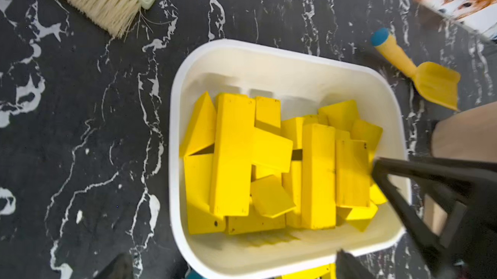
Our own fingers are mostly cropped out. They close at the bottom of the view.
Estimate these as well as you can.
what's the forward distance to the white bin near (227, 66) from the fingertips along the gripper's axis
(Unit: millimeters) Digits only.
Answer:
155
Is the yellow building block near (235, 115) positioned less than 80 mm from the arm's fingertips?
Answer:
No
